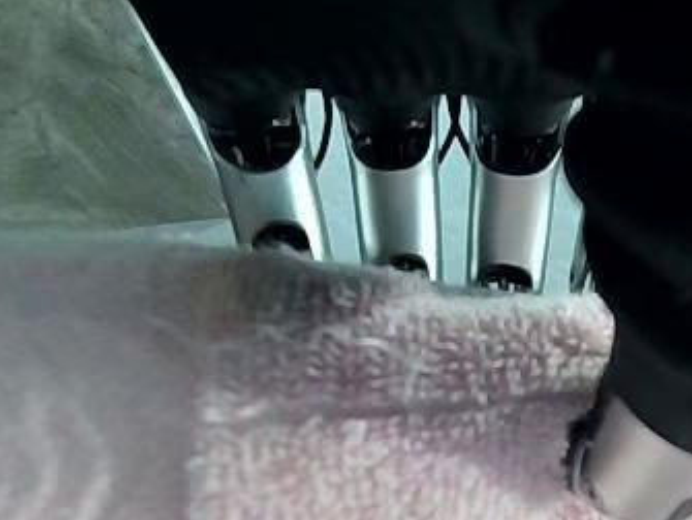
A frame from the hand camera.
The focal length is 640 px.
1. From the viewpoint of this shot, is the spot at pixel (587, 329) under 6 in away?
Yes
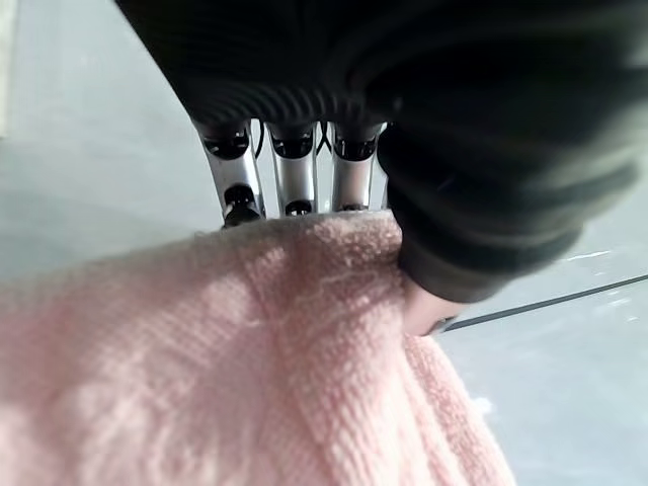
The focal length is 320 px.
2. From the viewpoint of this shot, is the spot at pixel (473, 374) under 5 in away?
No
